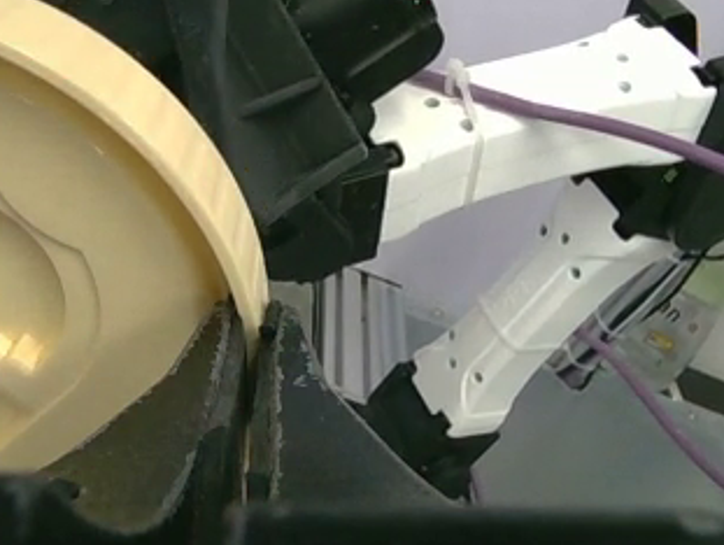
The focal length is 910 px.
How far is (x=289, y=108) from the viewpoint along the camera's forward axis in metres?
0.238

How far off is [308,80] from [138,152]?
0.370 feet

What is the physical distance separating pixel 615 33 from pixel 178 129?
37.9cm

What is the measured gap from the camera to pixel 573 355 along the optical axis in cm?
100.8

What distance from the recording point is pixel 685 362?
1070mm

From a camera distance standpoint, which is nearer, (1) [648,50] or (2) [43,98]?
(2) [43,98]

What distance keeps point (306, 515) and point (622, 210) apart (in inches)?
19.89

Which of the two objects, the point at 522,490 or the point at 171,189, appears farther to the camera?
the point at 522,490

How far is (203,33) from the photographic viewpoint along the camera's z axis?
0.712ft

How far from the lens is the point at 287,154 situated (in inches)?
9.34

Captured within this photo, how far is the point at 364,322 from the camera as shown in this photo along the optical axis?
914mm

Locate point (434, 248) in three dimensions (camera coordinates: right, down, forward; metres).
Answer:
(0.073, -0.027, 0.957)

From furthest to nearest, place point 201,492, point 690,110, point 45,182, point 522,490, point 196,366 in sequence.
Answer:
1. point 522,490
2. point 690,110
3. point 45,182
4. point 196,366
5. point 201,492

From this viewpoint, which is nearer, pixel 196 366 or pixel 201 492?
pixel 201 492

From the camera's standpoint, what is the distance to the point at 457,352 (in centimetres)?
61.7

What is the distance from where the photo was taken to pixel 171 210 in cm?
13.6

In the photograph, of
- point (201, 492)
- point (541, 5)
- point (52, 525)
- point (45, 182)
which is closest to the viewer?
point (52, 525)

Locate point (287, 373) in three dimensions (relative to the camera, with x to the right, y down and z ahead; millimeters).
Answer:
(-9, 12, 110)

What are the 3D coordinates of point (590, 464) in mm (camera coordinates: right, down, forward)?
(224, 189, 933)

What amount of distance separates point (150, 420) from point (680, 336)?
102.7 cm

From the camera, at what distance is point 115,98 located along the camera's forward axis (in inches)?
4.64

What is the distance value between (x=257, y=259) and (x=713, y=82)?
368mm

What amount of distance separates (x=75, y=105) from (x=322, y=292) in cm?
79.2
